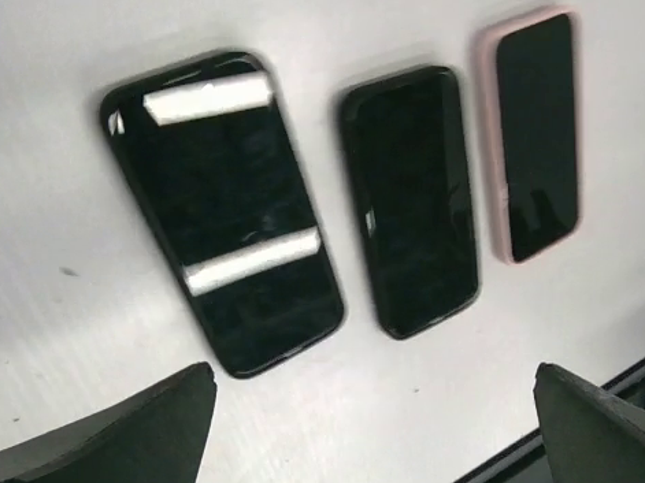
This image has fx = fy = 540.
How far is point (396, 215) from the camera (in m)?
0.298
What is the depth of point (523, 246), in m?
0.365
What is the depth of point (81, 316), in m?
0.239
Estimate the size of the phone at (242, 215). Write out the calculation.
Real span ≈ 15.1 cm
Endpoints: (169, 68), (308, 346)
Apparent span = √((308 - 169)² + (346 - 68)²) = 311 px
